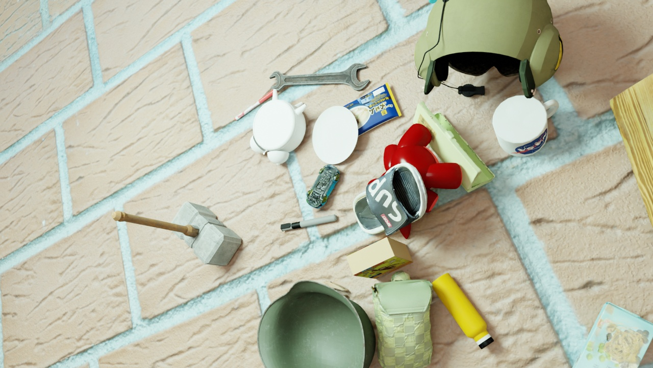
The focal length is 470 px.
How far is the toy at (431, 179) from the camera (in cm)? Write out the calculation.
Edges: (399, 229), (461, 176)
Physical span ≈ 16.4 cm
Apparent span = sqrt((461 - 399)^2 + (229 - 176)^2) = 82 px
Distance from the camera = focal length * physical span / apparent span = 470 * 16.4 / 82 = 94.0 cm
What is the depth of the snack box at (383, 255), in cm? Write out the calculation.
Edges: (351, 272), (407, 247)
Physical span ≈ 12.1 cm
Apparent span = sqrt((407 - 351)^2 + (272 - 247)^2) = 61 px
Distance from the camera = focal length * physical span / apparent span = 470 * 12.1 / 61 = 93.2 cm
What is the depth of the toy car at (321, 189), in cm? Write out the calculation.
Edges: (334, 165), (311, 206)
Physical span ≈ 10.7 cm
Apparent span = sqrt((334 - 311)^2 + (206 - 165)^2) = 47 px
Distance from the camera = focal length * physical span / apparent span = 470 * 10.7 / 47 = 107.0 cm
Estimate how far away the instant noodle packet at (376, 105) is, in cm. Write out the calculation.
Edges: (344, 107), (388, 84)
Physical span ≈ 11.2 cm
Apparent span = sqrt((388 - 344)^2 + (107 - 84)^2) = 50 px
Distance from the camera = focal length * physical span / apparent span = 470 * 11.2 / 50 = 105.3 cm
